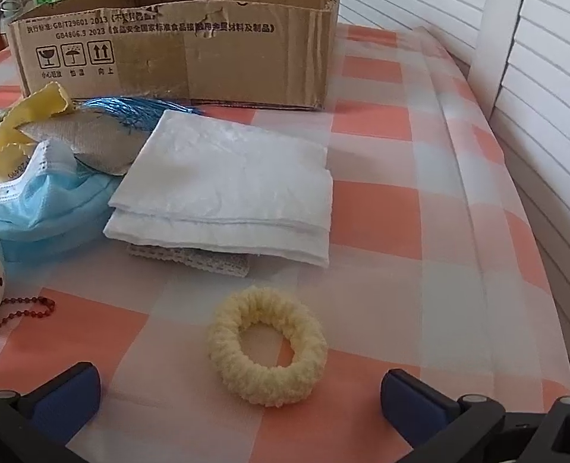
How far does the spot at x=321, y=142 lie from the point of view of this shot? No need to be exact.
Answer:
Close to 28 centimeters.
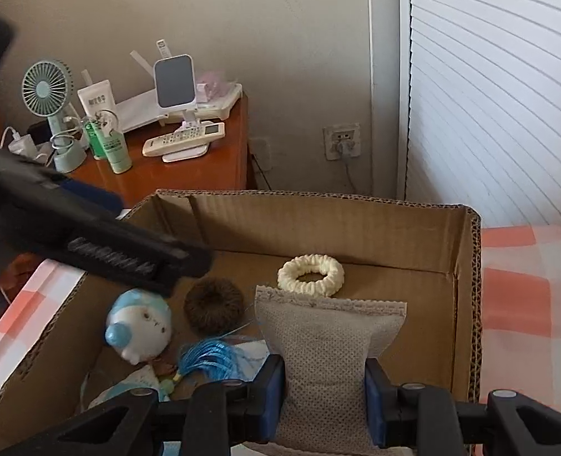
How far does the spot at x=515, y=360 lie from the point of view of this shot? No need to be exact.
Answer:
Close to 24 centimeters.
